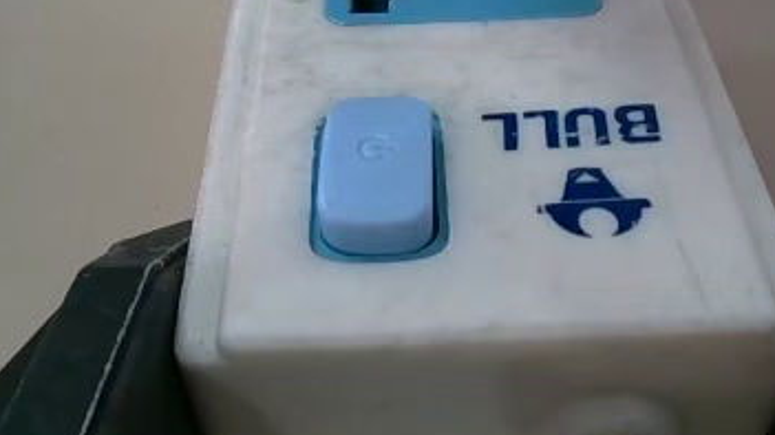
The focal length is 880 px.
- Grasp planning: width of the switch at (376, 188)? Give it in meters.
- About 0.010 meters
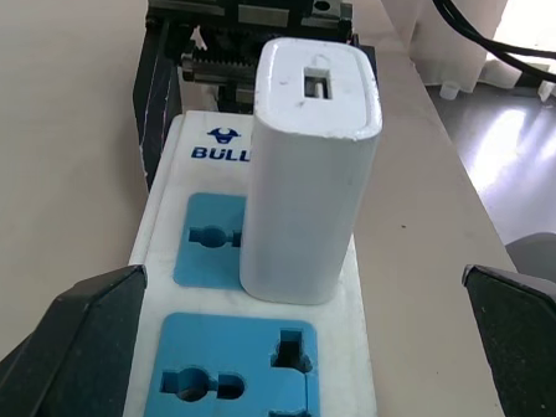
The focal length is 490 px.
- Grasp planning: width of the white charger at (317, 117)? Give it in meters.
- About 0.022 meters
